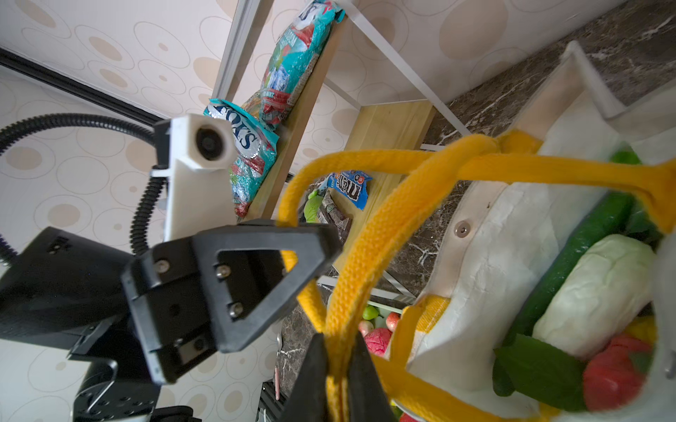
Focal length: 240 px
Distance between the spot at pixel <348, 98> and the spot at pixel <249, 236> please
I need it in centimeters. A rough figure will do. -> Roughly 43 centimeters.
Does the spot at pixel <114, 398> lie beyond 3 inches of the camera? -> Yes.
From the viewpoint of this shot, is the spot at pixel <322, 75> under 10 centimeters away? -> No.
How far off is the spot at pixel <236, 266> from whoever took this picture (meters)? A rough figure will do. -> Roughly 0.14 meters.
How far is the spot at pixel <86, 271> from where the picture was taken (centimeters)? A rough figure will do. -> Roughly 15 centimeters.
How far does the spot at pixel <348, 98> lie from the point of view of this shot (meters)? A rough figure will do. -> Roughly 0.49 meters.
